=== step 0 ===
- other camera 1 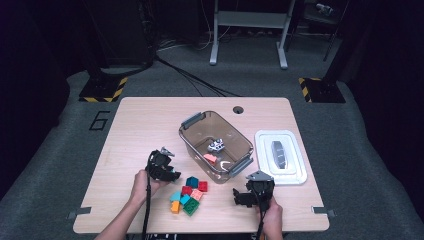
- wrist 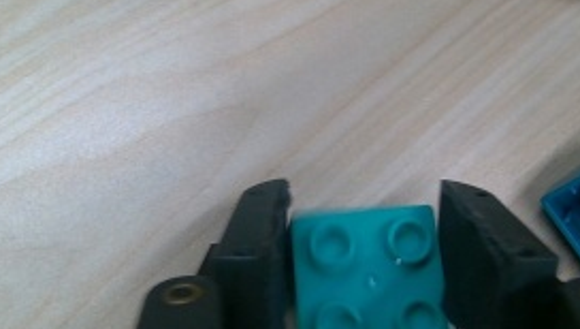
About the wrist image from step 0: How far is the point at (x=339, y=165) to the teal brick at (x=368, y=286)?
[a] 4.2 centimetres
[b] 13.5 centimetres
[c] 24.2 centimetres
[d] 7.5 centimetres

a

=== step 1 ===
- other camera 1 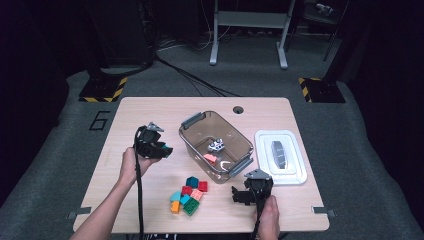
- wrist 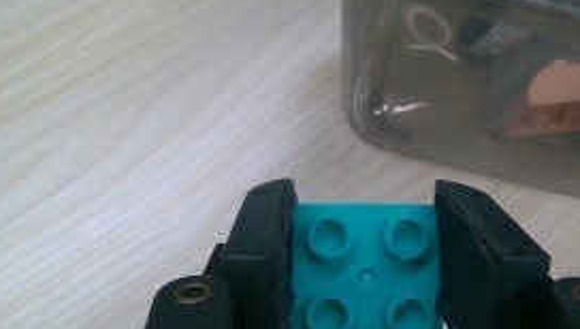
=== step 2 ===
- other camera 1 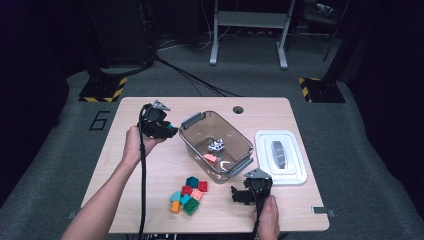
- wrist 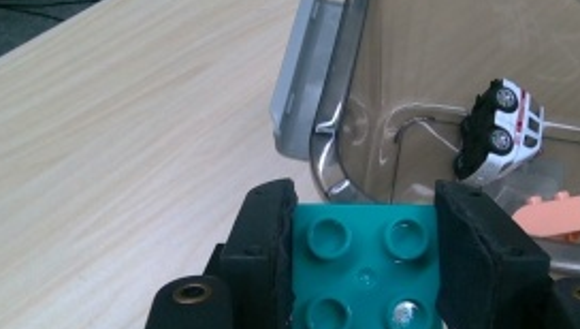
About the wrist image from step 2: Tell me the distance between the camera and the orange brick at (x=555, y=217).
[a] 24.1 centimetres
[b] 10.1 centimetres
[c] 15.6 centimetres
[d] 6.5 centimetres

a

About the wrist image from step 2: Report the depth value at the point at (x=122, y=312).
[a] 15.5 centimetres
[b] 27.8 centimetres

b

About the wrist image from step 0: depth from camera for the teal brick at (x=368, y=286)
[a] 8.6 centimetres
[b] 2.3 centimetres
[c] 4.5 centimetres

a

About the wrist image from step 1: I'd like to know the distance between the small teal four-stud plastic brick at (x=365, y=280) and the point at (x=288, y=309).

1.9 centimetres

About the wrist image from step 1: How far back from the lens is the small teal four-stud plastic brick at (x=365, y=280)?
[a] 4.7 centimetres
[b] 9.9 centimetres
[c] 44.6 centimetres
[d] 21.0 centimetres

b

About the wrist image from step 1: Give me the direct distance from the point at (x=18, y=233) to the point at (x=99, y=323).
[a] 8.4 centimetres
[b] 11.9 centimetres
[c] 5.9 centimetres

c

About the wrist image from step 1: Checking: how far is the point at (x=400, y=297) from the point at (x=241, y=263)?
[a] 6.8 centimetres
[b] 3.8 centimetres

b

